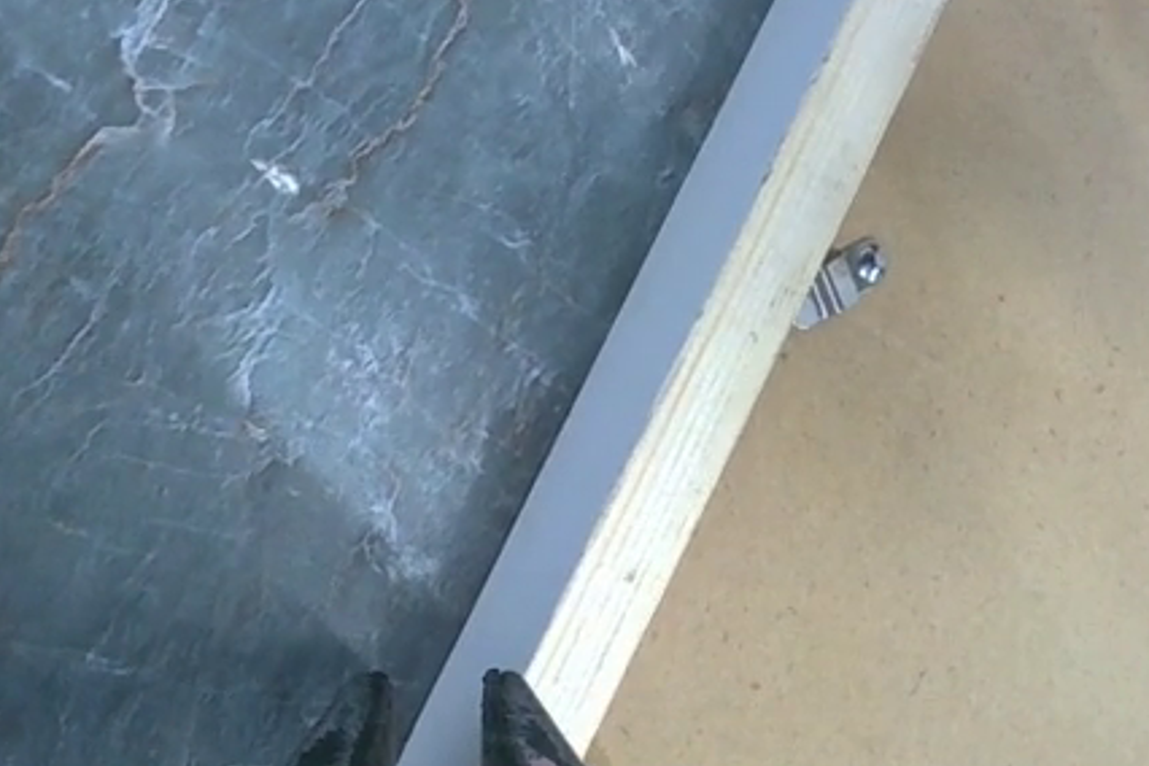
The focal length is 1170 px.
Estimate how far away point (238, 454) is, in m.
0.154
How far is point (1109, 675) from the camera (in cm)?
22.3
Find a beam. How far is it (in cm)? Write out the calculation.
Position in the image: (678, 373)
Edge pixels: (610, 335), (750, 404)
Span in the image = √((750 - 610)² + (404 - 335)²) = 156 px
True span ≈ 2.3 cm
Distance from the camera = focal length × true span / span in the image = 1170 × 2.3 / 156 = 17.2 cm
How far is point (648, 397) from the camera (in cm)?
16.2
